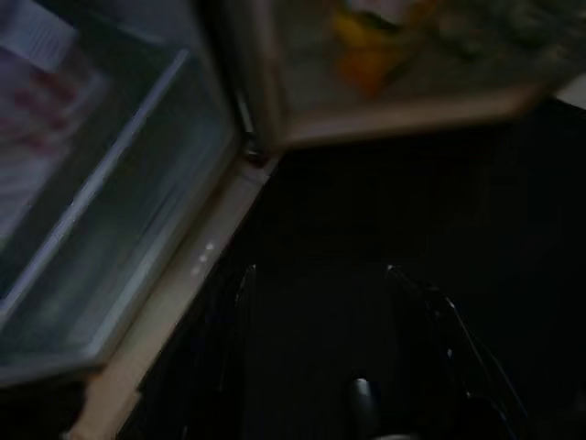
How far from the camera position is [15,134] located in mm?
336

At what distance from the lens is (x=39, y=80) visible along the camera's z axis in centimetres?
34.0

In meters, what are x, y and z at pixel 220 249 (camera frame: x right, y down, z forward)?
(-0.152, 0.061, 0.747)

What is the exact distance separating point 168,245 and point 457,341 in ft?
2.237

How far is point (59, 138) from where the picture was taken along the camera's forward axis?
0.376m

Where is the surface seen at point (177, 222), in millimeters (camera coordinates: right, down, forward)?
(-223, 6, 699)

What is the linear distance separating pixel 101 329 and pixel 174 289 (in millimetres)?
140

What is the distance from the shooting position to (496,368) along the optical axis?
0.228ft

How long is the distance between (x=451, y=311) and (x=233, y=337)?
48 millimetres

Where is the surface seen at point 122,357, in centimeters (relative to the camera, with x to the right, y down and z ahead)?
(-32.1, 25.3, 68.4)

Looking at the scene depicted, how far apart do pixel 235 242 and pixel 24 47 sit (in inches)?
19.25

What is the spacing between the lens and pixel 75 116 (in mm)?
385

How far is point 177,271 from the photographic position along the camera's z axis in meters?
0.725

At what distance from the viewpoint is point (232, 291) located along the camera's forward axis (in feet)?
0.288

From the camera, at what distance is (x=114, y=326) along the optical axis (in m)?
0.664

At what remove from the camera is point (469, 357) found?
7.1cm

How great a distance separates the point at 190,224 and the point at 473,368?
2.322ft
